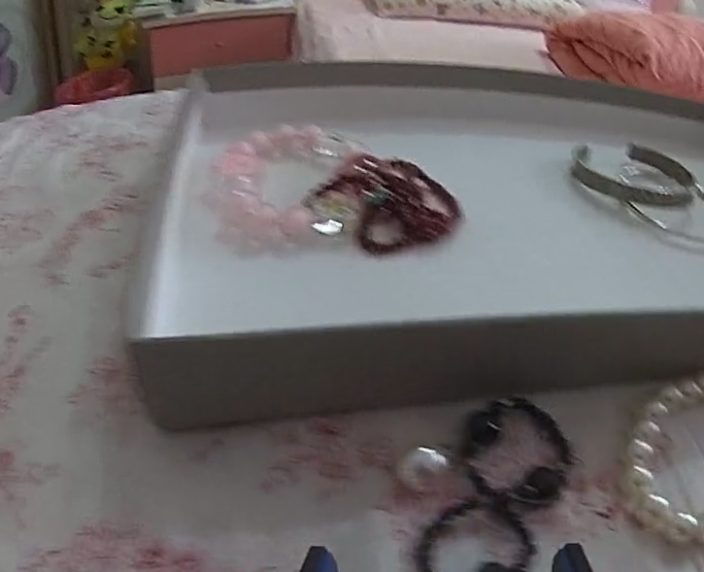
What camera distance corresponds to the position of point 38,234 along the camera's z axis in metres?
0.241

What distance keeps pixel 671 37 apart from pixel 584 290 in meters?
1.173

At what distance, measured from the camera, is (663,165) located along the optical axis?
0.295 meters

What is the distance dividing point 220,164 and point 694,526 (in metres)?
0.227

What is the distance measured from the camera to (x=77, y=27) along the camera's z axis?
1.783 metres

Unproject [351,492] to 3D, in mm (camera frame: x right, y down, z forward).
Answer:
(-1, 53, 147)

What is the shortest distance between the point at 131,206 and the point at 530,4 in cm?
173.2

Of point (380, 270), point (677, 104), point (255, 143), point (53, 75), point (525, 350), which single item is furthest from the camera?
point (53, 75)

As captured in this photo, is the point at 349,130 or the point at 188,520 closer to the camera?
the point at 188,520

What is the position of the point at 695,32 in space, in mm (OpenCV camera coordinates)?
(728, -622, 1108)

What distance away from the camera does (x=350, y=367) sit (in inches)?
6.02

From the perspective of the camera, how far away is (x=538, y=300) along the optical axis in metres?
0.209

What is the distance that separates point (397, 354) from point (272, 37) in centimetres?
182.6

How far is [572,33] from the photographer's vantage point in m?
1.358

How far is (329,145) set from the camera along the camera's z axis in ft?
0.909

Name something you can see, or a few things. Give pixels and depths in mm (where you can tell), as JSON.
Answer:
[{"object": "dark red bracelet", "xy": [396, 207]}, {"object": "grey tray", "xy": [508, 367], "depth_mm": 162}, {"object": "pink bead bracelet", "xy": [265, 192]}]

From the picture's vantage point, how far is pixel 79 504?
5.58 inches

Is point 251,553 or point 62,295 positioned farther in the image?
point 62,295
